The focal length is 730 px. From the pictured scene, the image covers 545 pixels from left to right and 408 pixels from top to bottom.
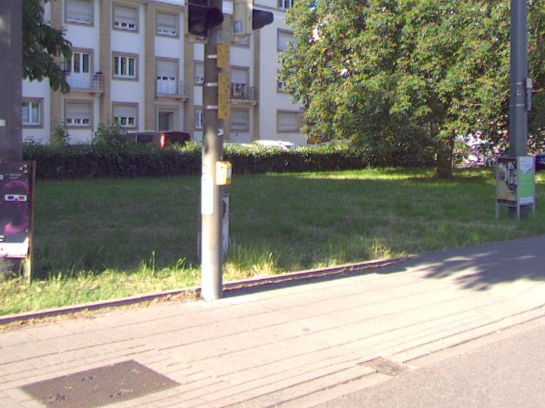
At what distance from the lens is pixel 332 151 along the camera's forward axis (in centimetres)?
3562

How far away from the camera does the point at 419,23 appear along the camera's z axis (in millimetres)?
27529

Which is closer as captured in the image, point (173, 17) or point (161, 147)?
point (161, 147)

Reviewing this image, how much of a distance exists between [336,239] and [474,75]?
18254 millimetres

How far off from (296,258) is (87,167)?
1731 centimetres

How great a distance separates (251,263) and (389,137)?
2077 centimetres

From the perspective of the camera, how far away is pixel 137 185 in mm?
20233

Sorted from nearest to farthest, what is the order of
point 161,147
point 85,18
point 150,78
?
1. point 161,147
2. point 85,18
3. point 150,78

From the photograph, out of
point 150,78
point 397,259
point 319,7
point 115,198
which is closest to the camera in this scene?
point 397,259

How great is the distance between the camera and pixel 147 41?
154ft

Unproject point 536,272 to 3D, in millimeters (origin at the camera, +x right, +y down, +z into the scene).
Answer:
(2864, 706, 8613)

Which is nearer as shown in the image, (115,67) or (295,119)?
(115,67)

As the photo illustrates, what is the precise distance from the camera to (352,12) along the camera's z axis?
28.7 metres

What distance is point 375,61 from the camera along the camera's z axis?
2786cm

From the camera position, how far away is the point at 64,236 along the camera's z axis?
9.65 metres

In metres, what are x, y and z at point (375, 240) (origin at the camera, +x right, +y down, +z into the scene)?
(1.27, 0.44, 9.59)

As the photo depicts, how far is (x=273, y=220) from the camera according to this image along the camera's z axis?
11589 mm

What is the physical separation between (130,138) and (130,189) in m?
7.00

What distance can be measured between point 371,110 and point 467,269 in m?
17.9

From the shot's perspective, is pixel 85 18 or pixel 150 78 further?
pixel 150 78

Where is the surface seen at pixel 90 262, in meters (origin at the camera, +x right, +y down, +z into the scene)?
(-1.98, 0.63, 7.83)

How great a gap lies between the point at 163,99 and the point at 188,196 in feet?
109

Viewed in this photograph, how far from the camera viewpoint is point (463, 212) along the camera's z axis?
46.6 feet
